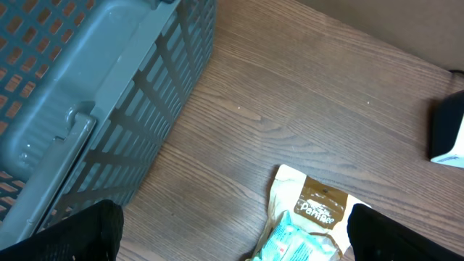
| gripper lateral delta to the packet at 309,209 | right 116 mm |
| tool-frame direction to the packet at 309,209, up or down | down |
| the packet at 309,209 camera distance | 352 mm |
